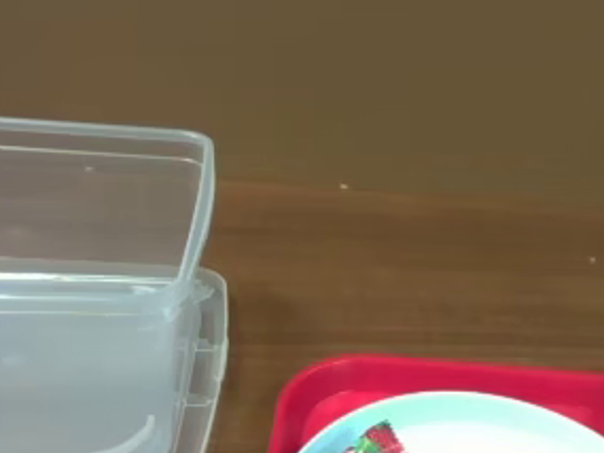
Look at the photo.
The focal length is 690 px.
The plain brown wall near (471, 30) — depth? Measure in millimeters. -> About 560 millimeters
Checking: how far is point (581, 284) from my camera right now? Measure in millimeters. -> About 491 millimeters
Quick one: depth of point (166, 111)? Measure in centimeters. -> About 59.3 centimeters
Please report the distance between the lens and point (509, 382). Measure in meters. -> About 0.365 meters
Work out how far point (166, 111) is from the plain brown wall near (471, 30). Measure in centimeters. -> About 25.9 centimeters
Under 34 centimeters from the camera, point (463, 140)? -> No
